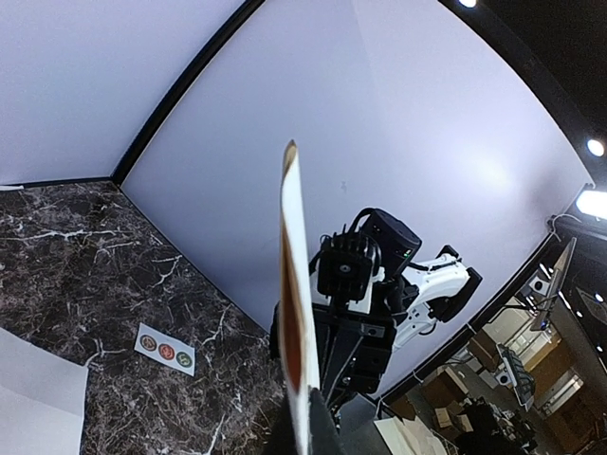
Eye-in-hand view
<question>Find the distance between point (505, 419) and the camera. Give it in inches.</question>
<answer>108.3</answer>
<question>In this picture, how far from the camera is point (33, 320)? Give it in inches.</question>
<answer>13.4</answer>
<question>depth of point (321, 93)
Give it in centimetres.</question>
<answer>74.4</answer>
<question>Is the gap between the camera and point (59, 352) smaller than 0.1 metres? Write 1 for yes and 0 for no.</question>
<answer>0</answer>
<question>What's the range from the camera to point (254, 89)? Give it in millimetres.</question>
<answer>769</answer>
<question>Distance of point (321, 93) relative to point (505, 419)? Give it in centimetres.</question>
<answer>399.3</answer>
